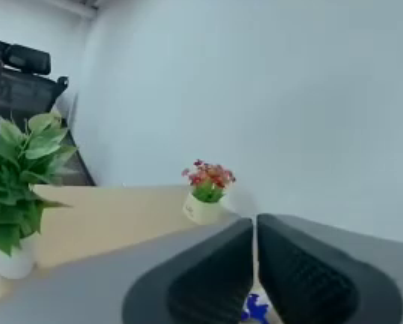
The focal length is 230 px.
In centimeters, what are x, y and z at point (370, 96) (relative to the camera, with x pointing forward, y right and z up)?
(55.0, 51.8, 18.2)

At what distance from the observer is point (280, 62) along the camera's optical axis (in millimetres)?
808

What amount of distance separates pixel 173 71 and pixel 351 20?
3.819ft

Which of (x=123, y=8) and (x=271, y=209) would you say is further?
(x=123, y=8)

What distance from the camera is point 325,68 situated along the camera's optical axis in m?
0.663

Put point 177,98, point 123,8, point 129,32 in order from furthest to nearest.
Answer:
1. point 123,8
2. point 129,32
3. point 177,98

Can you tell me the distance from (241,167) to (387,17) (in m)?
0.796

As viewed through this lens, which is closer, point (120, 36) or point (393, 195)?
point (393, 195)

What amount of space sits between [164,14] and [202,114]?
1.217m

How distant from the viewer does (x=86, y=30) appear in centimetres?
572.3

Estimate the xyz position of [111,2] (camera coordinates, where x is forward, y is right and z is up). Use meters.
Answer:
(3.844, -1.989, 3.054)

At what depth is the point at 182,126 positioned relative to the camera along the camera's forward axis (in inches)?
52.01

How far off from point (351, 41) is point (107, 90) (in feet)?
9.090

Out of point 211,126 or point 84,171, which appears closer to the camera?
point 211,126

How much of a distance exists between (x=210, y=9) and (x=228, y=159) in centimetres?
95.3

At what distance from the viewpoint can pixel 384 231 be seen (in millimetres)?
534

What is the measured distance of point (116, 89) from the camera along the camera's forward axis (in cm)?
243.7

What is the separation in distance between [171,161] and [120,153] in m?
0.882

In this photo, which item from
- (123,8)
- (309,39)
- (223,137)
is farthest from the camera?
(123,8)

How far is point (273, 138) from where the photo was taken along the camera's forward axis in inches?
32.64

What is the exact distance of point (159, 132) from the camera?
152.7 centimetres

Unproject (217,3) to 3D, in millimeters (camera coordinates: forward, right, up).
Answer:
(1156, 61, 946)

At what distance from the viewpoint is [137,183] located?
1734 mm
